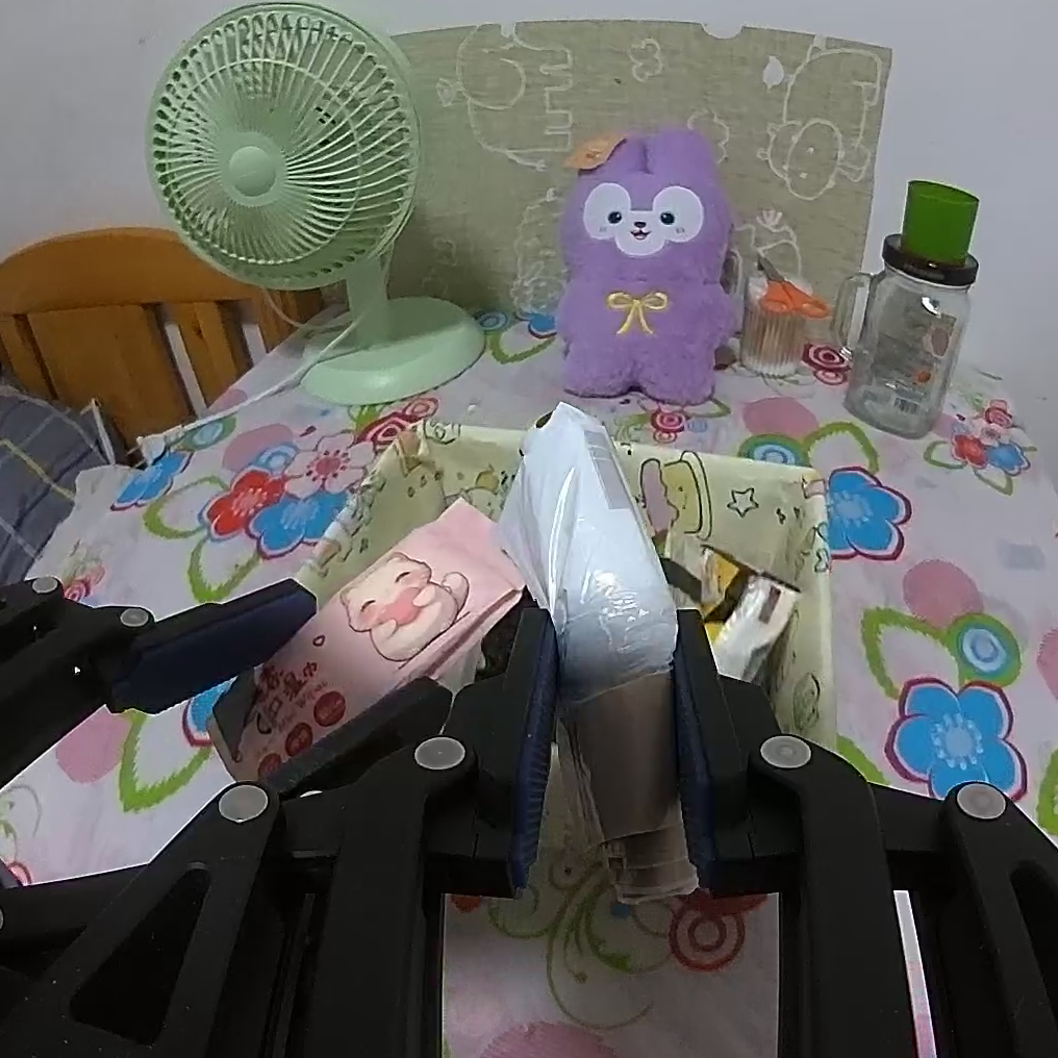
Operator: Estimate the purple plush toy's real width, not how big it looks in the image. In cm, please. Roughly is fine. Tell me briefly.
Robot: 12 cm wide.
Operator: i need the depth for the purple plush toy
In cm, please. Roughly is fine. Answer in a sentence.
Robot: It's 45 cm away.
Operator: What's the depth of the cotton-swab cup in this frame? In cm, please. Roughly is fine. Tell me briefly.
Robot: Close to 49 cm.
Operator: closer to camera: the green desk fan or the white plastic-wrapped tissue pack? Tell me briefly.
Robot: Should be the white plastic-wrapped tissue pack.
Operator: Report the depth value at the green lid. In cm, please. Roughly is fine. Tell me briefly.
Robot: Maybe 37 cm.
